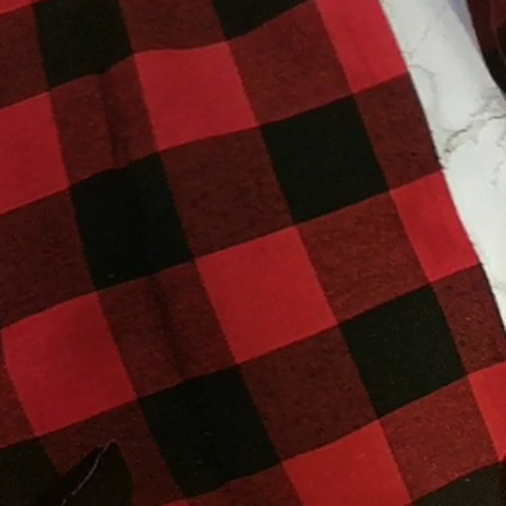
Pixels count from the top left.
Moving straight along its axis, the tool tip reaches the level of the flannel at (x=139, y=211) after 9.3 centimetres.
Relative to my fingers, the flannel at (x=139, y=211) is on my left.
